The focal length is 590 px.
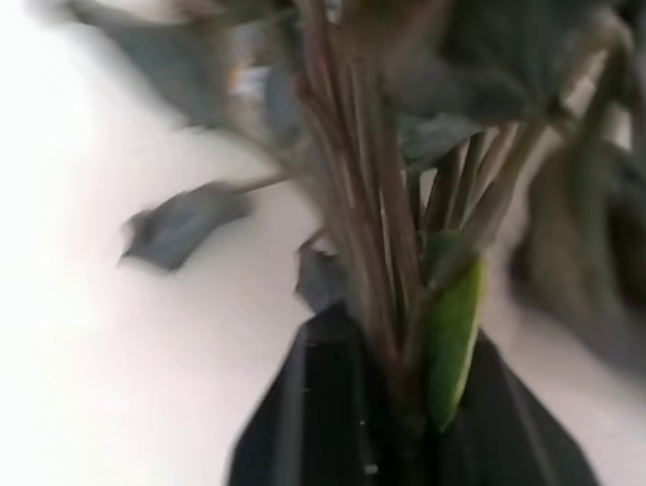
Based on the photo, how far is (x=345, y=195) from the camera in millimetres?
83

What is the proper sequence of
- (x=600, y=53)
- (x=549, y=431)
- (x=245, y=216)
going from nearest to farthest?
(x=549, y=431) < (x=600, y=53) < (x=245, y=216)

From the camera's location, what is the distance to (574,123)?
10.1 cm

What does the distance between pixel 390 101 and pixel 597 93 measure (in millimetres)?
42

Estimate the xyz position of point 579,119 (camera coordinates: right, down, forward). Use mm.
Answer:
(43, -21, 101)

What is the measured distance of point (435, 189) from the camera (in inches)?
3.51

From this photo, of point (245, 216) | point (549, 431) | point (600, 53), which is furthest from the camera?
point (245, 216)

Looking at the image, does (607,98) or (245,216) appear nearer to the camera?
(607,98)

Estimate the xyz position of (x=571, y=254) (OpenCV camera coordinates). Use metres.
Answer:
(0.044, 0.002, 0.104)

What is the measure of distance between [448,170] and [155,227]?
74 millimetres

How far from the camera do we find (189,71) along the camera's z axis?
0.415ft

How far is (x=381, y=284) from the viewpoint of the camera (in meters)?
0.08

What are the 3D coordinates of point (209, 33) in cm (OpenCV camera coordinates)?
(-2.2, -4.1, 11.8)

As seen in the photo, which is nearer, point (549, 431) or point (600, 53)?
point (549, 431)

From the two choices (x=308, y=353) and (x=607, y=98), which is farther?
(x=607, y=98)

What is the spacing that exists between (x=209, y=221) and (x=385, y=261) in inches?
2.52

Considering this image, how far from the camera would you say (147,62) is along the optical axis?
132mm

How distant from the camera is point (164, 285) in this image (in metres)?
0.14

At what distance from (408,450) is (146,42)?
4.07 inches

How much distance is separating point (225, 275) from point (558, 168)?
0.07m

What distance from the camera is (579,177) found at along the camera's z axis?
0.327 ft

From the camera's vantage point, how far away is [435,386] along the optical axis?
0.07 meters
